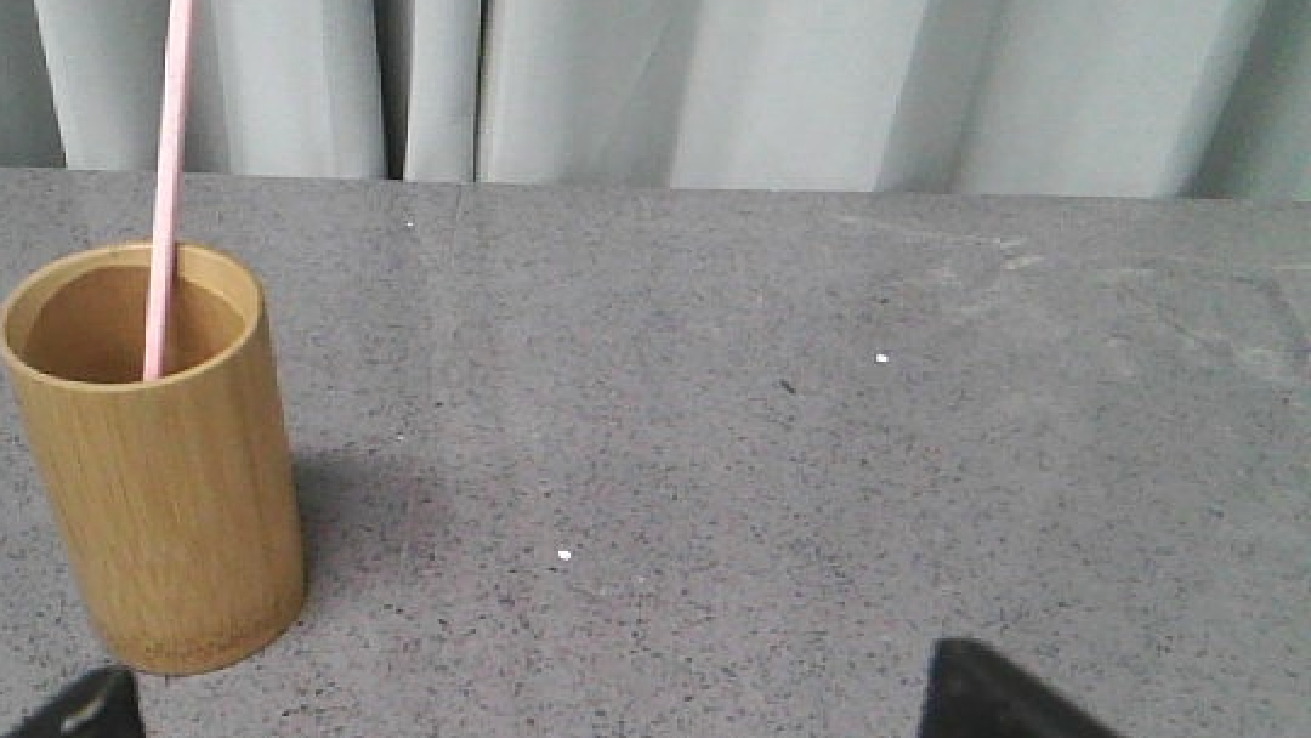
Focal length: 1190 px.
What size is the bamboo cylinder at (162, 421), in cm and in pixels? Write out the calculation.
Physical span ≈ 14.6 cm
Edges: (107, 249), (239, 658)
Apparent span = sqrt((239 - 107)^2 + (658 - 249)^2) = 430 px
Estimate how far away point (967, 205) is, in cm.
69.2
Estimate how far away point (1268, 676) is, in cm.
43.0
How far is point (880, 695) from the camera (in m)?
0.42
